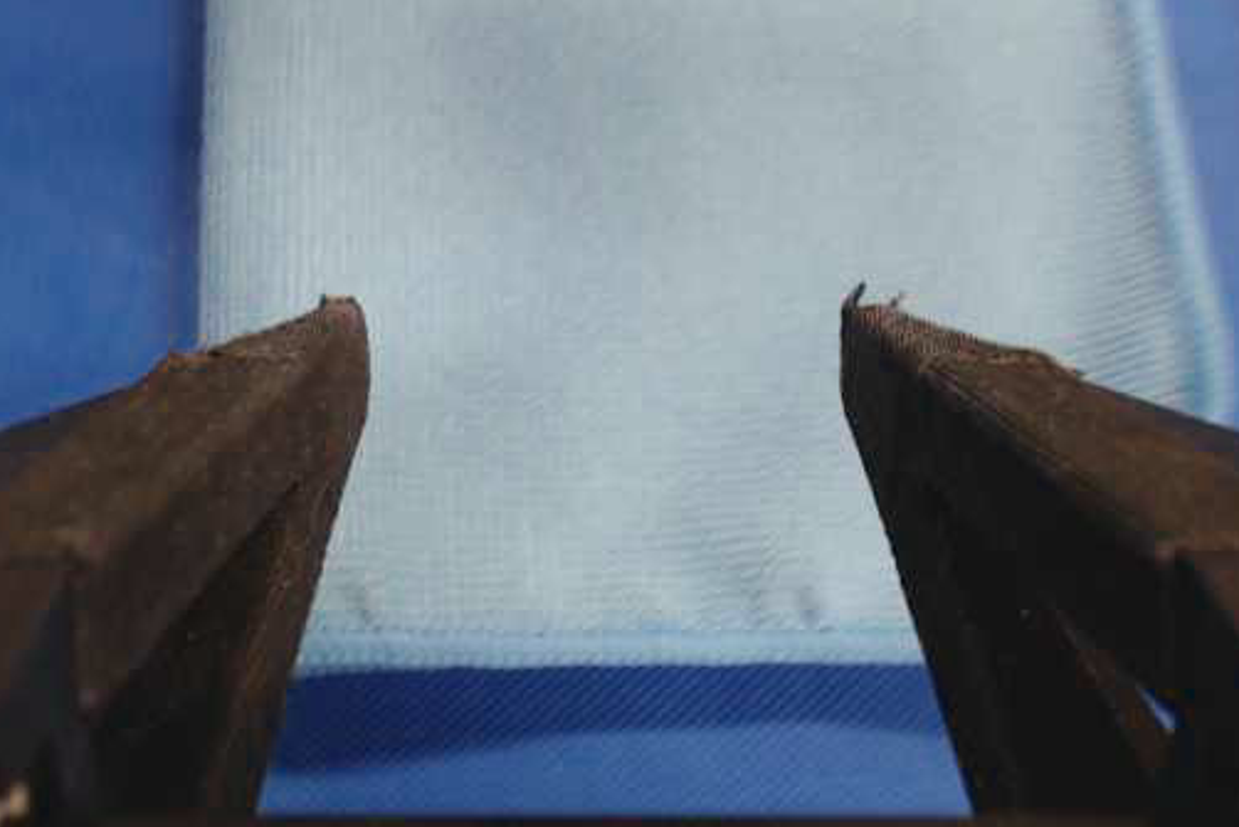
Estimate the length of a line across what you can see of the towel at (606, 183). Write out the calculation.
True span ≈ 14.7 cm
Edge pixels: (206, 183), (1156, 183)
Span in the image = 1156 − 206 = 950 px
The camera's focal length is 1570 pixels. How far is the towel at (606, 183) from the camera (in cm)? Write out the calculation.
Distance from the camera = focal length × true span / span in the image = 1570 × 14.7 / 950 = 24.3 cm
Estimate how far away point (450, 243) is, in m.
0.240
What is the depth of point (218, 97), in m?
0.251
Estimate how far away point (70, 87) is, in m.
0.259
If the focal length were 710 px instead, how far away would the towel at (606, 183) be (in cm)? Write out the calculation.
Distance from the camera = focal length × true span / span in the image = 710 × 14.7 / 950 = 11.0 cm
